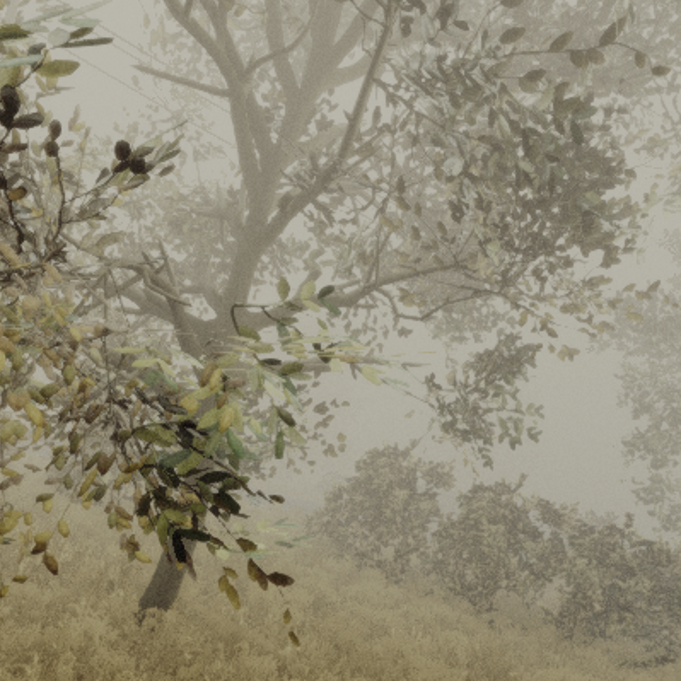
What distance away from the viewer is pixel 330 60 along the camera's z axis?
787 cm

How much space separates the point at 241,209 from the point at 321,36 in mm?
2642

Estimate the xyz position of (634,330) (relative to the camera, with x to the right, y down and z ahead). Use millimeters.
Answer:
(7808, -193, 14975)

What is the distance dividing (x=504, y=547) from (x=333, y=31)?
36.2 feet

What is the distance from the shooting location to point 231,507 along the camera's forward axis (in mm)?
3170

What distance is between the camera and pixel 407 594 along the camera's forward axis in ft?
41.3

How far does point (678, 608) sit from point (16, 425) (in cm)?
1309

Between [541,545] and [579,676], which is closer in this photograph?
[579,676]

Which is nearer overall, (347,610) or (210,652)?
(210,652)

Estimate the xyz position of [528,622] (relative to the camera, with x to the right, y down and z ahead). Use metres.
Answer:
(3.90, 5.91, 11.11)

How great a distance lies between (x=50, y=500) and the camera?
2989 mm

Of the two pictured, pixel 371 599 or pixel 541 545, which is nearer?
pixel 371 599

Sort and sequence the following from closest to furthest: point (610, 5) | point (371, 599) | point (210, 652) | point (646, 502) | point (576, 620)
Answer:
point (210, 652), point (610, 5), point (371, 599), point (576, 620), point (646, 502)

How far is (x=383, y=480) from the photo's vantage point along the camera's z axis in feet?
45.3

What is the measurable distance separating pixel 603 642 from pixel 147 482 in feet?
39.7

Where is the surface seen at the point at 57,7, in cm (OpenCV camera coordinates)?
(-273, -315, 540)

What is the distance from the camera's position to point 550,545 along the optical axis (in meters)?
12.3

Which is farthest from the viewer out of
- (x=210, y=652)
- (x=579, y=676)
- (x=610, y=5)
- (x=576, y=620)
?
(x=576, y=620)

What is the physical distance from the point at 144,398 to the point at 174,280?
3.79 metres

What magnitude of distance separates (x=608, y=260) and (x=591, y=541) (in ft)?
27.3

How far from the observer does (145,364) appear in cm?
275

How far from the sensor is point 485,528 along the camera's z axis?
1176cm
